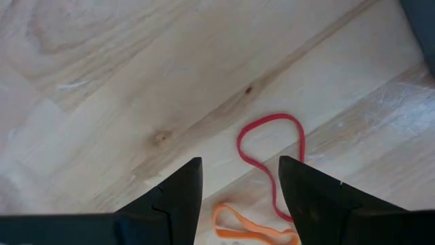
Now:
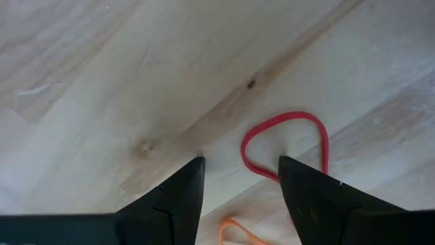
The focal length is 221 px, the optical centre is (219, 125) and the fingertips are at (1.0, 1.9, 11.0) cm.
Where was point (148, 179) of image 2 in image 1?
[157, 166]
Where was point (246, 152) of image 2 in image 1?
[241, 145]
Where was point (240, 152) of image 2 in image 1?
[236, 144]
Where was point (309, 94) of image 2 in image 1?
[292, 100]
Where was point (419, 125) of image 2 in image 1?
[370, 129]
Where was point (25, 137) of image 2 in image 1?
[56, 124]
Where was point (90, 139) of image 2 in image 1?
[112, 130]
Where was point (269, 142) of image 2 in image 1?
[259, 137]
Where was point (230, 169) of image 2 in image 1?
[227, 159]
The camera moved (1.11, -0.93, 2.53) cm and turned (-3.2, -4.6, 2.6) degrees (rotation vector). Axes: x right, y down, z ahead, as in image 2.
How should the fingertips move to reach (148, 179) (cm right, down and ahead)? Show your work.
Same point in image 1: (157, 166)
Lens distortion: small
With the camera's turn undone = (157, 166) rotated by (3.2, 4.6, -2.6) degrees = (178, 155)
Disparity in x = 178 - 148 = 30 px
Pixels from centre = 178 - 219 = -41 px
Depth = (focal length × move right - pixels from centre × move ahead) / disparity = (221 × 1.11 - (-41) × 2.53) / 30 = (245.31 - (-103.73)) / 30 = 349.04 / 30 = 11.6 cm
Right of the camera = (x - centre x) × depth / focal length = (148 - 219) × 11.6 / 221 = -3.7 cm
Down from the camera = (y - centre y) × depth / focal length = (179 - 125) × 11.6 / 221 = 2.8 cm
Offset = (right, down, depth) - fingertips = (-3.7, 2.8, 11.6) - (1.0, 1.9, 11.0) = (-4.7, 0.9, 0.6) cm
Would closing now pinch that exact spot? maybe
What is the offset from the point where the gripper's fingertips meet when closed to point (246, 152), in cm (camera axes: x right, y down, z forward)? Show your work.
Same point in image 1: (241, 145)
Lens distortion: small
With the camera's turn undone = (241, 145) rotated by (3.2, 4.6, -2.6) degrees = (260, 131)
Disparity in y = 131 - 152 = -21 px
Pixels from centre = 131 - 125 = 6 px
Depth = (focal length × move down - pixels from centre × move ahead) / disparity = (221 × (-0.93) - 6 × 2.53) / (-21) = (-205.53 - 15.18) / (-21) = -220.71 / (-21) = 10.5 cm
Right of the camera = (x - centre x) × depth / focal length = (246 - 219) × 10.5 / 221 = 1.3 cm
Down from the camera = (y - centre y) × depth / focal length = (152 - 125) × 10.5 / 221 = 1.3 cm
Offset = (right, down, depth) - fingertips = (1.3, 1.3, 10.5) - (1.0, 1.9, 11.0) = (0.3, -0.6, -0.5) cm
Would closing now pinch that exact spot? yes
